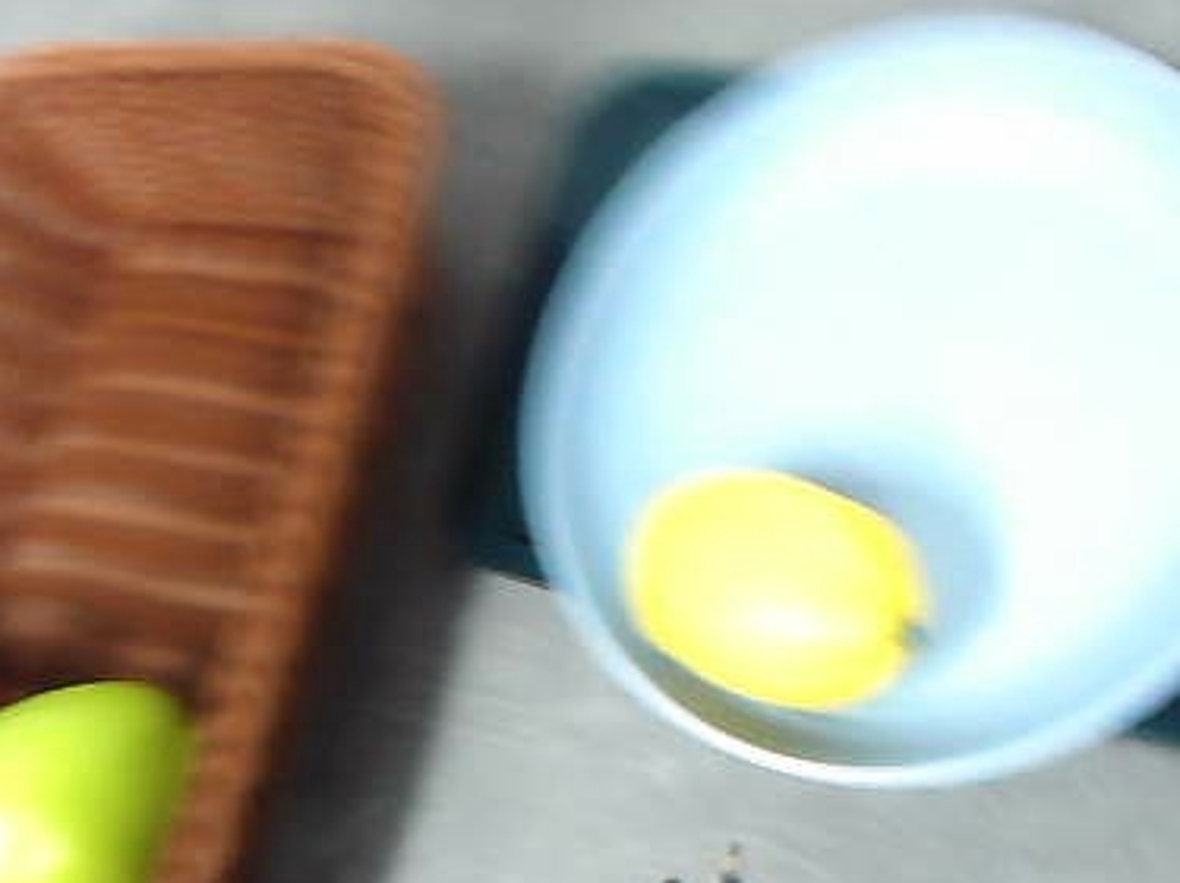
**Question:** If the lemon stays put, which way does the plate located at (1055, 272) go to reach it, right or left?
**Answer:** Left.

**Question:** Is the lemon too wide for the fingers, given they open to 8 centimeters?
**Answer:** Nope.

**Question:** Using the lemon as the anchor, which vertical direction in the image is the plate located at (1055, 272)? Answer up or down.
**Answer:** Up.

